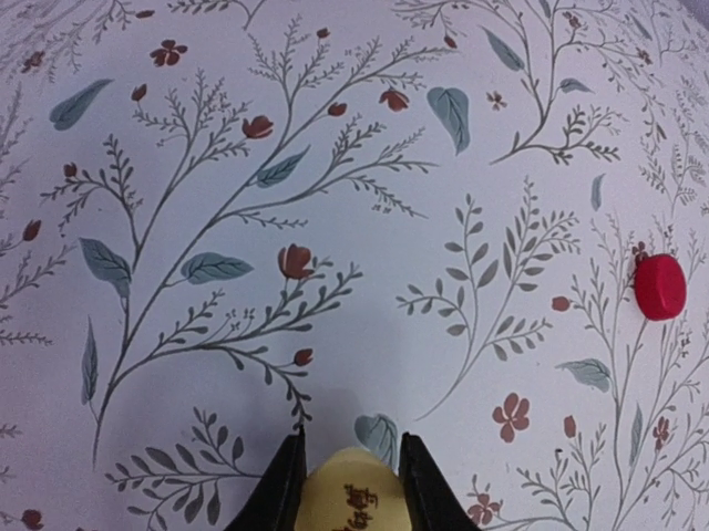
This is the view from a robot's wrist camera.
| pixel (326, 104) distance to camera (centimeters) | 14 |
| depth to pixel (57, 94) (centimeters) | 12 |
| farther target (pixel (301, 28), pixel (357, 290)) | pixel (301, 28) |
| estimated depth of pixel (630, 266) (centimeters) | 14 |
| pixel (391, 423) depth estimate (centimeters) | 11 |
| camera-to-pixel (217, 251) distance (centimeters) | 12 |
